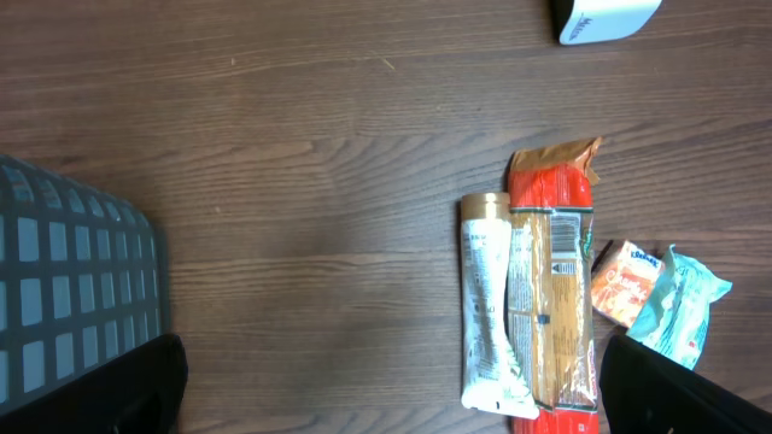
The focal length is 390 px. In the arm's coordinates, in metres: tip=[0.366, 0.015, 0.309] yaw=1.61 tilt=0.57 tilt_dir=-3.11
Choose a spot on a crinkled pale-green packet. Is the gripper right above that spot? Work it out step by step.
Crinkled pale-green packet: pixel (668, 329)
Going straight down, the gripper lands at: (383, 284)
Error right in the image ≈ 0.274 m
Error up in the image ≈ -0.038 m
Image right, in the arm's axes = (cos(yaw), sin(yaw)) = (cos(1.61), sin(1.61)) = (-0.039, 0.999)
Image up, in the arm's axes = (-sin(yaw), cos(yaw)) = (-0.999, -0.039)
Move = error right · image right + error up · image up = 0.274 · (-0.039, 0.999) + (-0.038) · (-0.999, -0.039) = (0.027, 0.275) m
Goal = tip + move = (0.366, 0.015) + (0.027, 0.275) = (0.393, 0.290) m
Distance to move = √(0.027² + 0.275²) = 0.276 m
Lined up (within 0.02 m)? 0.276 ≥ 0.02, so no
